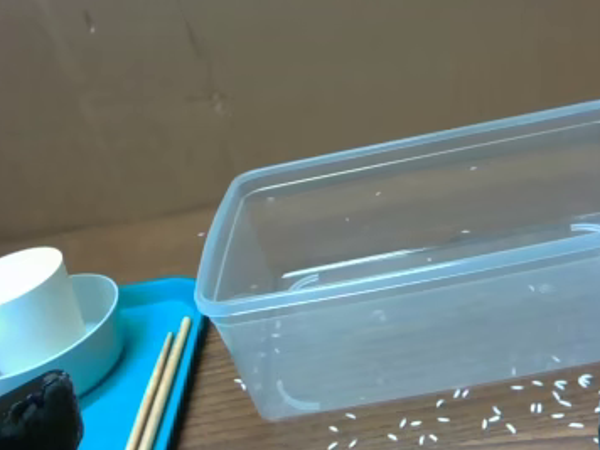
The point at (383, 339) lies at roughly 11.9 in from the camera.
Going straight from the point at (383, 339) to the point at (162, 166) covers 16.7 in.
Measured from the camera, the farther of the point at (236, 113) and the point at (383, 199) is the point at (236, 113).
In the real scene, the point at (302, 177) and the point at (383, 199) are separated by 2.7 in, point to point.
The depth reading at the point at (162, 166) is 25.6 in.
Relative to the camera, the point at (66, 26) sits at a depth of 22.7 in.
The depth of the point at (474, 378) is 12.6 in.
